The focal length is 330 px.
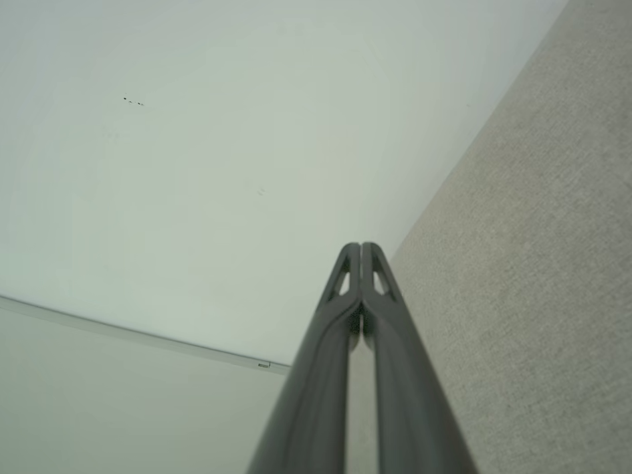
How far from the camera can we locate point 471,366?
0.232 meters

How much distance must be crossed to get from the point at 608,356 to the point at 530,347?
4.8 centimetres

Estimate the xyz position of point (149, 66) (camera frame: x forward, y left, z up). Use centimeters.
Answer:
(57.0, 27.5, 28.4)

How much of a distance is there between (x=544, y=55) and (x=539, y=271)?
219 mm

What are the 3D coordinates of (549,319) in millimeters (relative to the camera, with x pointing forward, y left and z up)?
(180, -140, -50)

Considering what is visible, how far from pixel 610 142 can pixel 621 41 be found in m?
0.081

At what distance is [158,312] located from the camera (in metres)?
0.965

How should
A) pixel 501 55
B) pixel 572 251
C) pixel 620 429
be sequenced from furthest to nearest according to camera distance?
pixel 501 55 > pixel 572 251 > pixel 620 429

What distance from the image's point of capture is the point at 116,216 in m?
0.776

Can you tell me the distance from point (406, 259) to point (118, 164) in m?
0.598

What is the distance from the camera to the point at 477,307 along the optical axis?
249 millimetres

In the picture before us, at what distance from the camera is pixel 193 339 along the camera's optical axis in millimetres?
1023

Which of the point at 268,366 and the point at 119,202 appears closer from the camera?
the point at 119,202

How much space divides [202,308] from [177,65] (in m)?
0.611

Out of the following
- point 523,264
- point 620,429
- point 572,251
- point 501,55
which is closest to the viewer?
point 620,429

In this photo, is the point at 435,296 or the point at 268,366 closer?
the point at 435,296

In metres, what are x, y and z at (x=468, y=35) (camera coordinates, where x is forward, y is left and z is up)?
(0.456, -0.226, 0.301)

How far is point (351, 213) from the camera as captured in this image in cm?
68.2

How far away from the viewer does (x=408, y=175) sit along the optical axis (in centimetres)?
60.8

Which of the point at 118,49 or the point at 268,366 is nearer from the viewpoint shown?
the point at 118,49

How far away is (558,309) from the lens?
176 millimetres

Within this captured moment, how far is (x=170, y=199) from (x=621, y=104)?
748 mm

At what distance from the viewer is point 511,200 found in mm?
249
